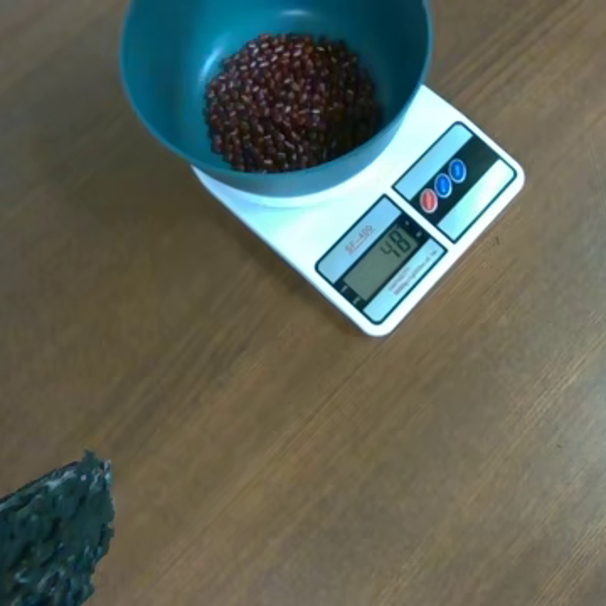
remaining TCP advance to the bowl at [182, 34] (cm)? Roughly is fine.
roughly 30 cm
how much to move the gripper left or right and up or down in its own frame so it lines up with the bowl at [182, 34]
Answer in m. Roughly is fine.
left: 0.12 m / up: 0.07 m
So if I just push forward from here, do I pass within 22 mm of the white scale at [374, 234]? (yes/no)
no
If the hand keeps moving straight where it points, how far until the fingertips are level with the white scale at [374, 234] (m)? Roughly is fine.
roughly 0.26 m
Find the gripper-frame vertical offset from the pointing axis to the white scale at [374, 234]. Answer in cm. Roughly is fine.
down: 4 cm
